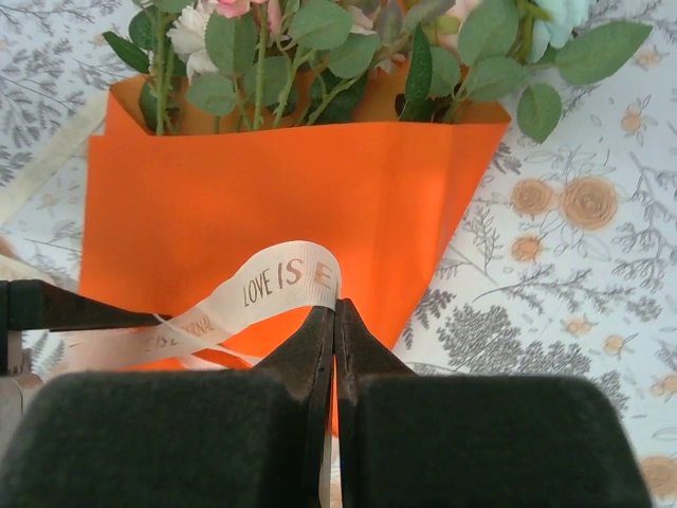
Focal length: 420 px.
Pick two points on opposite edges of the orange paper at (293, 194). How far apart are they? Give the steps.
Physical size ≈ 28.9 cm
Edges: (89, 165), (459, 218)
Apparent size = √((459 - 89)² + (218 - 165)²) = 374 px
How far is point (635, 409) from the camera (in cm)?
30.0
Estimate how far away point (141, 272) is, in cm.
31.9
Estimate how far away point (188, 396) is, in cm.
3.4
